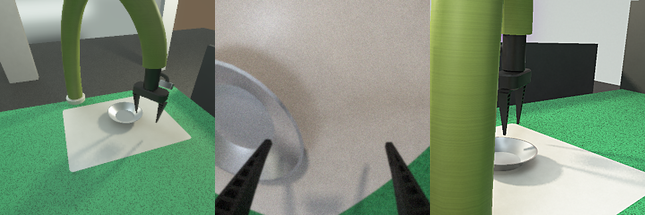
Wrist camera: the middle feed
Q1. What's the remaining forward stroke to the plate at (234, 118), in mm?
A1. approx. 32 mm

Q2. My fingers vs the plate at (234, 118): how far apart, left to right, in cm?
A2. 9.3 cm left

